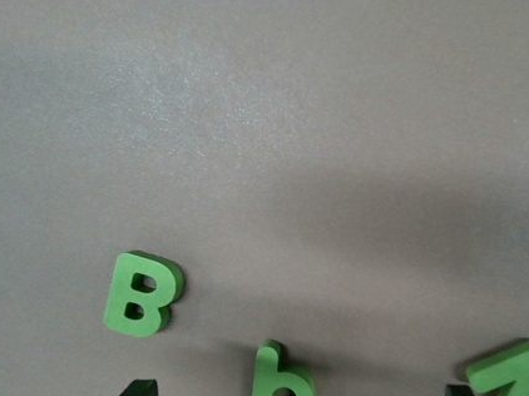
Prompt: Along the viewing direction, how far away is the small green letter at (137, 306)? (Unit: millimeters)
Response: 192 mm

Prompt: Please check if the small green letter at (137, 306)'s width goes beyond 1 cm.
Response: Yep

